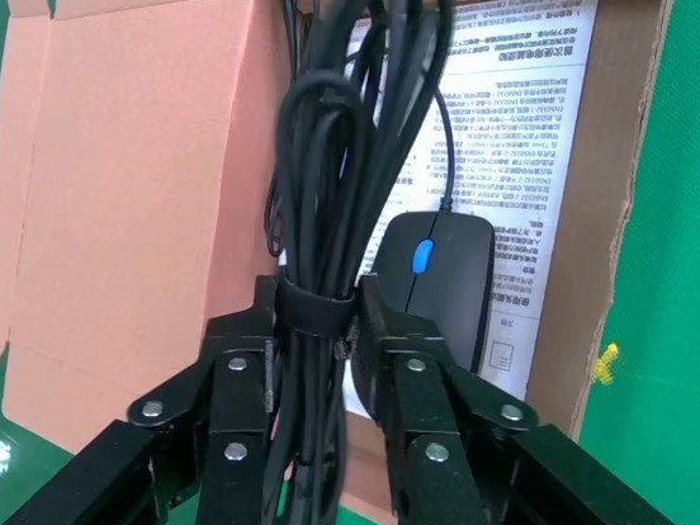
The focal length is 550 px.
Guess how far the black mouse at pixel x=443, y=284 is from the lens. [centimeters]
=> Roughly 25.3 cm.
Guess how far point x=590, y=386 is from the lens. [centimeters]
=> Roughly 22.8 cm.
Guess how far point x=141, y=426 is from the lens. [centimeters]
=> Roughly 9.8 cm.
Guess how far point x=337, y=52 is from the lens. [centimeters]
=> Roughly 14.3 cm.
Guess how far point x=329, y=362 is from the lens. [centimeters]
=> Roughly 15.7 cm.
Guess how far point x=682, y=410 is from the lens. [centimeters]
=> Roughly 21.4 cm.
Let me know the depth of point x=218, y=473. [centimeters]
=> Roughly 8.7 cm.
